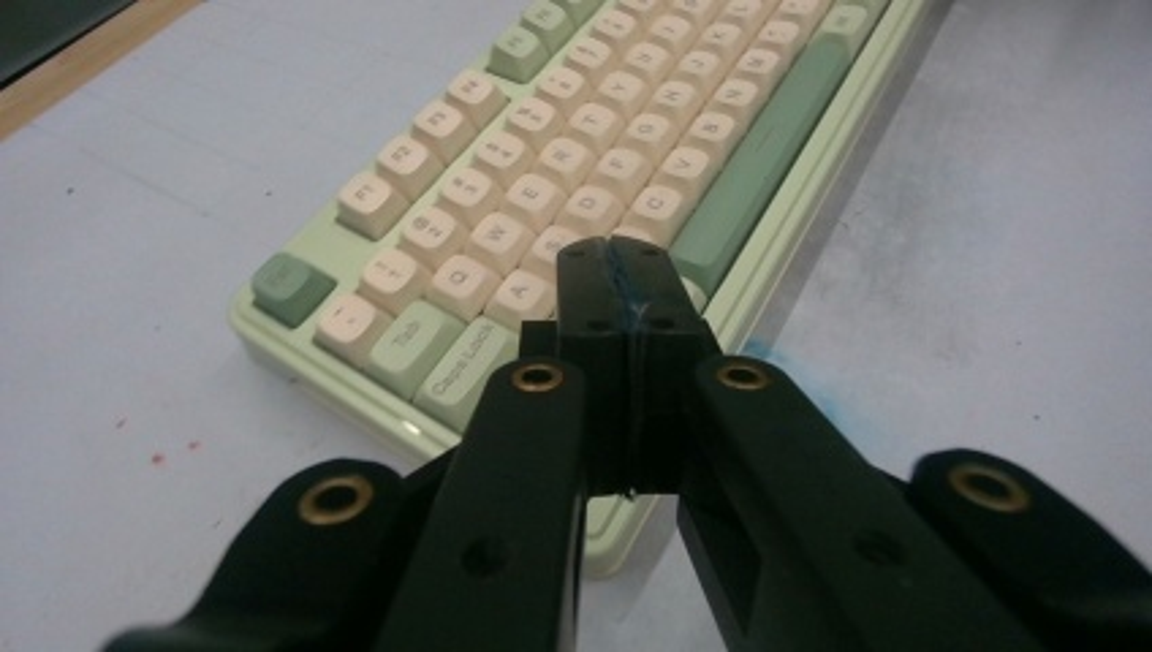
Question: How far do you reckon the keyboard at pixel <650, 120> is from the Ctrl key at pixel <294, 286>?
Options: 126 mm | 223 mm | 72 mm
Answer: 126 mm

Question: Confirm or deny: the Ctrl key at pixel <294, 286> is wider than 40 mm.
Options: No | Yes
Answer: No

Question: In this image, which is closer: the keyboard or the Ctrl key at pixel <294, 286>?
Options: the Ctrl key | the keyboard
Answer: the Ctrl key

